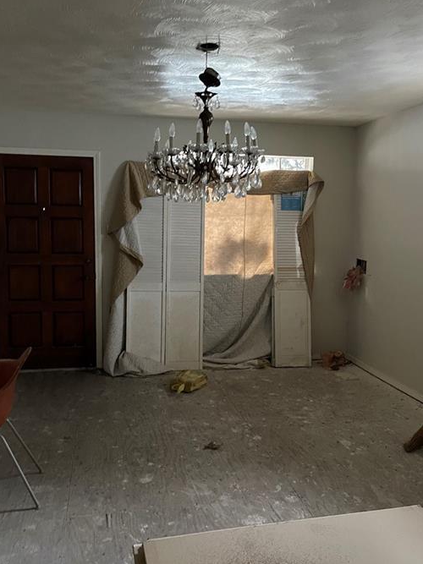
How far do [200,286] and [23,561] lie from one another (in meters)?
2.95

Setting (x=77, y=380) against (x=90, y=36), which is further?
(x=77, y=380)

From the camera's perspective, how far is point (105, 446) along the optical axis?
3.10 meters

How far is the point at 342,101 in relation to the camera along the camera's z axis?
381cm

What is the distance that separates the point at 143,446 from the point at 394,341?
8.21 feet

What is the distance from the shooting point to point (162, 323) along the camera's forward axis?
15.1 feet

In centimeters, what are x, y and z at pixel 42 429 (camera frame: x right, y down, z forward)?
(-121, 106, 333)

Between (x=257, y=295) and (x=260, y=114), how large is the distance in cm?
180

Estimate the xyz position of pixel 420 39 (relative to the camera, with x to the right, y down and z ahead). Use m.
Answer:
(1.11, -1.29, 2.49)

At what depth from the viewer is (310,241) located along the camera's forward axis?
15.8ft

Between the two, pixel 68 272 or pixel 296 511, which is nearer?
pixel 296 511

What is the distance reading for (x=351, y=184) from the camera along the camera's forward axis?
497 centimetres

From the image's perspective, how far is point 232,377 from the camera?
14.8 ft

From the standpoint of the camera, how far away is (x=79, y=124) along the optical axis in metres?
4.34

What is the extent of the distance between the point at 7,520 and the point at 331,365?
3.36 metres

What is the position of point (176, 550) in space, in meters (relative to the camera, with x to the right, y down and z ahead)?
(-0.13, 0.95, 1.67)

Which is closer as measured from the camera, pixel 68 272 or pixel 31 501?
pixel 31 501

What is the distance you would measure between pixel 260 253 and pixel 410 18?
2.87m

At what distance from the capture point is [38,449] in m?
3.05

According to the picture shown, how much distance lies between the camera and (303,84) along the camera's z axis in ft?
11.0

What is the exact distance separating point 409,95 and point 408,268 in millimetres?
1416
